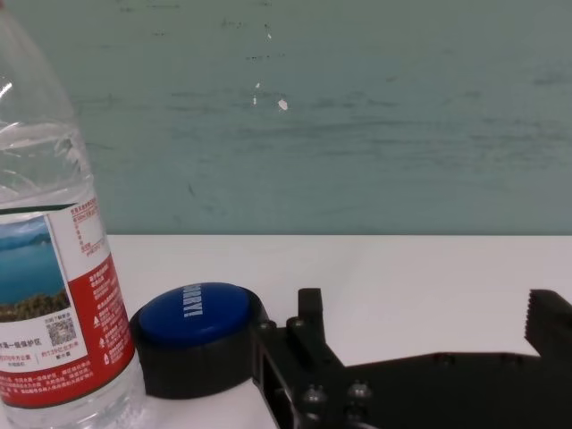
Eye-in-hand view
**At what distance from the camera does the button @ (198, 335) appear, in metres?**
0.285 metres

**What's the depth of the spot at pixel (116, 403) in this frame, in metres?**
0.253 metres

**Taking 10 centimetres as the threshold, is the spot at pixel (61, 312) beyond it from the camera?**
yep

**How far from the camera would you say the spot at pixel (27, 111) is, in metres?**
0.217 metres

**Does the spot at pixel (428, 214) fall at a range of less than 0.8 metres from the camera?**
yep

